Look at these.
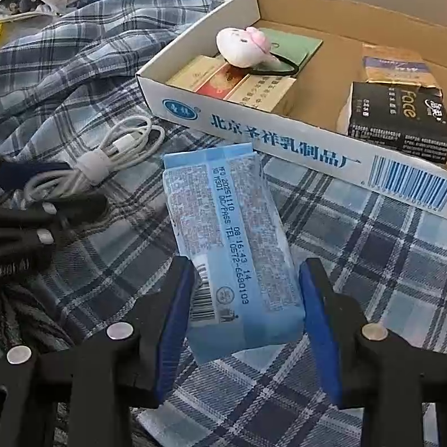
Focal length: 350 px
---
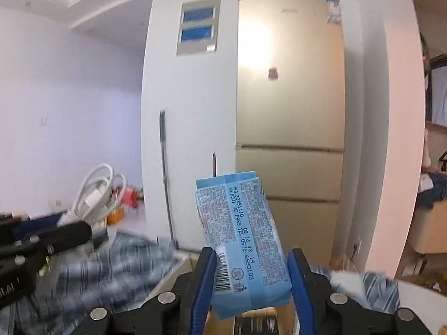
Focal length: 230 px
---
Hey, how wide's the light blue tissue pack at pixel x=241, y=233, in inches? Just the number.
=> 1.3
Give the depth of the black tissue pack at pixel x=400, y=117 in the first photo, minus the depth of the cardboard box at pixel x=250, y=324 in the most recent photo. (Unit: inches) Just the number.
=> -4.6
